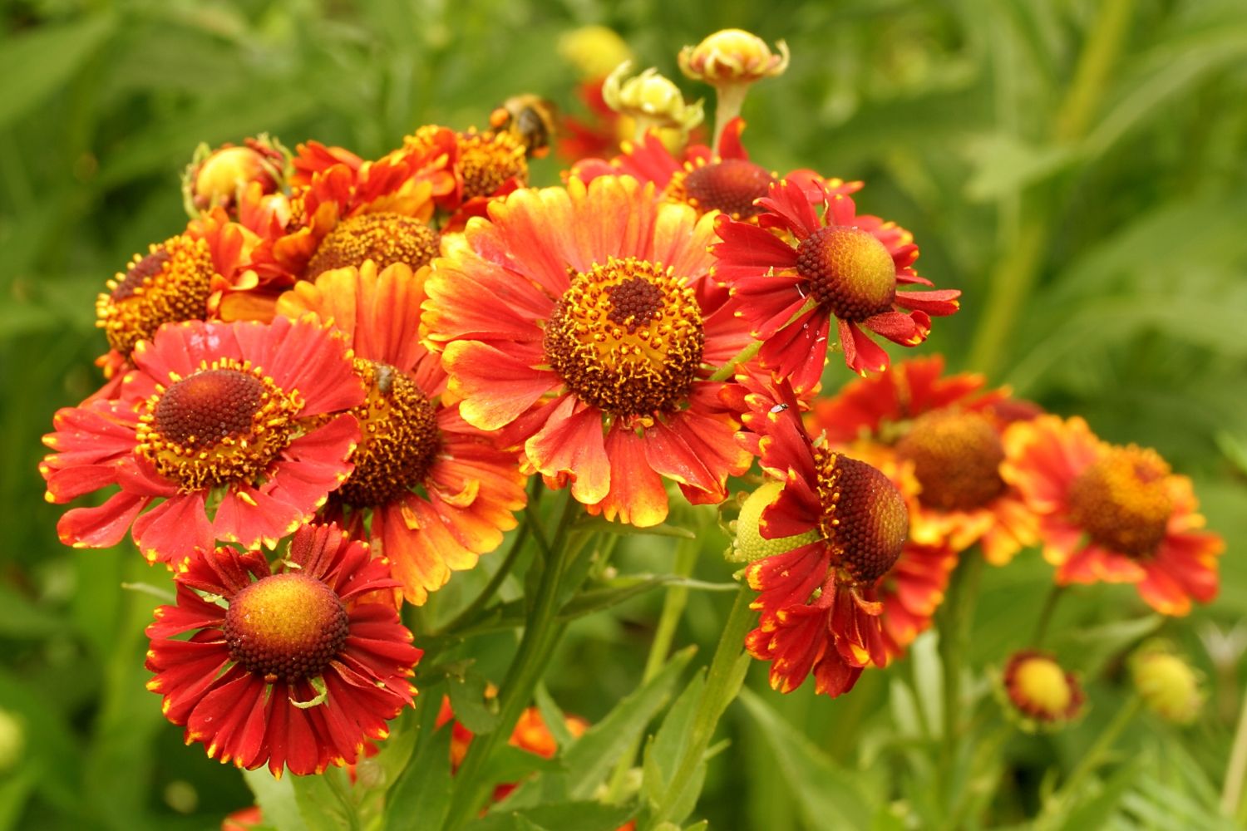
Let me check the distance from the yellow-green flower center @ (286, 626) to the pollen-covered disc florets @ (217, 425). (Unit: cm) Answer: 3.4 cm
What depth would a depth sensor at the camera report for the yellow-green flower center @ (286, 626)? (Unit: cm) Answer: Around 24.7 cm.
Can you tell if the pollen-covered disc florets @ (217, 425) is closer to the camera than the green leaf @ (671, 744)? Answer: Yes
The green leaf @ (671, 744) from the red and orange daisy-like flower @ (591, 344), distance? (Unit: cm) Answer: It comes to 6.9 cm.
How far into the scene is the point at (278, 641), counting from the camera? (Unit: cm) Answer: That's 24.7 cm.
